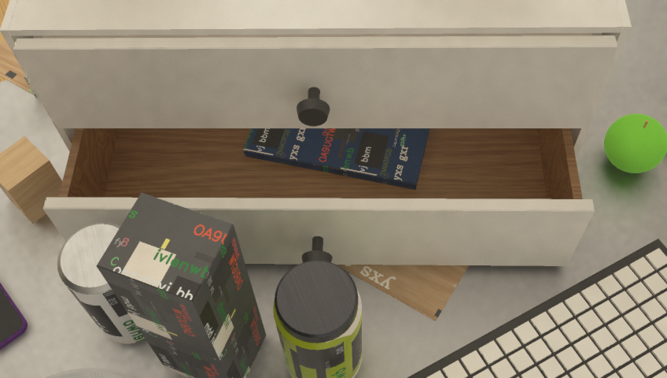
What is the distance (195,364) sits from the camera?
0.645m

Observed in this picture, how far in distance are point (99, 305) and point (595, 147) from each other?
526 millimetres

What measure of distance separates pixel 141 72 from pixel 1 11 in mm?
1745

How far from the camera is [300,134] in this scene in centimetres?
81.2

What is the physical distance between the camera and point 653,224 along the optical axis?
766 mm

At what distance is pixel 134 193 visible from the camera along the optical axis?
793 mm

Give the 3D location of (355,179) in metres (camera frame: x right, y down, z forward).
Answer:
(0.023, -0.010, 0.793)

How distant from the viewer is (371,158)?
79.3 cm

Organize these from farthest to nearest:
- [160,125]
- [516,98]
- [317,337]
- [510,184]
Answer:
[510,184], [160,125], [516,98], [317,337]

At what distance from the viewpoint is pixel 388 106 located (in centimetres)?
65.8

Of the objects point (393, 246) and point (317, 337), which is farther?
point (393, 246)

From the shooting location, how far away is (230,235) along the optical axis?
21.12 inches

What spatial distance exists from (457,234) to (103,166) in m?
0.368

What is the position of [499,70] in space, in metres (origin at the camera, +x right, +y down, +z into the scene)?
(0.133, -0.095, 0.614)

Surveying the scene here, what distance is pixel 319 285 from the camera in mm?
595

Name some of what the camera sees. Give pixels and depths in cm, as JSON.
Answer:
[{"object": "block", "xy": [28, 178], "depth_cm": 74.5}, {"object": "jar", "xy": [319, 321], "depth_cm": 57.9}, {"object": "box", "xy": [186, 289], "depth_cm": 51.0}]

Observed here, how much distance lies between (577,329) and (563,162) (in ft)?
0.500

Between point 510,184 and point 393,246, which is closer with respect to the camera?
point 393,246
